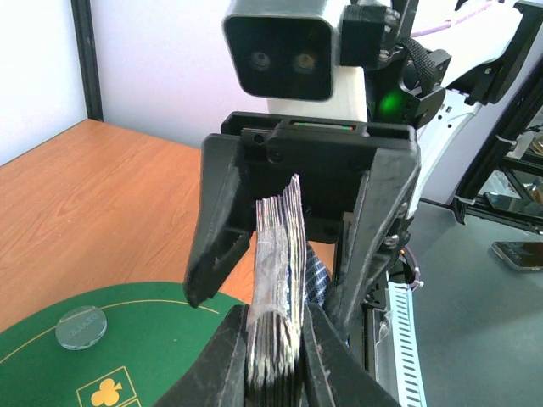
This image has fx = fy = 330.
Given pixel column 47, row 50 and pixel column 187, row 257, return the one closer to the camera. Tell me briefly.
Pixel column 187, row 257 is in front.
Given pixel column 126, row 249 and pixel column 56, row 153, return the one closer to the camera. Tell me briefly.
Pixel column 126, row 249 is in front.
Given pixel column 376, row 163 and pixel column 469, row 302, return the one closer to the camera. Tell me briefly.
Pixel column 376, row 163 is in front.
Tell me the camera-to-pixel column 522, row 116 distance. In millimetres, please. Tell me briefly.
Roughly 667 mm from the viewpoint.
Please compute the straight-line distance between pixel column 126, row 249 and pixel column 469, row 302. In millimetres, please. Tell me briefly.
That's roughly 630 mm.
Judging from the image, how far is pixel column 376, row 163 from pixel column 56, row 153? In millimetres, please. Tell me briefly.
The distance is about 810 mm.
